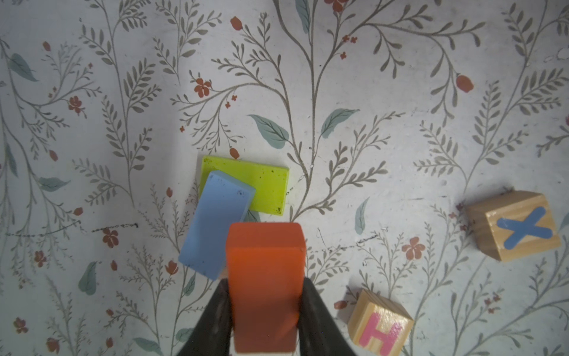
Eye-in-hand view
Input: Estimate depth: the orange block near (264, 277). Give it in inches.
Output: 3.0 inches
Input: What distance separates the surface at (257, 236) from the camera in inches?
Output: 3.0 inches
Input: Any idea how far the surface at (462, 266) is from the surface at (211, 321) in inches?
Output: 6.3 inches
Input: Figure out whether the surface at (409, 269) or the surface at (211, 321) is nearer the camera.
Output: The surface at (211, 321)
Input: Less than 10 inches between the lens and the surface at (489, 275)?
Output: Yep
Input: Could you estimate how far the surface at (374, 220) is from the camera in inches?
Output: 5.4 inches
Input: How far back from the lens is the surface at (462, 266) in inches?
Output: 5.2 inches
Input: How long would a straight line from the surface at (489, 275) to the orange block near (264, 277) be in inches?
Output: 6.2 inches
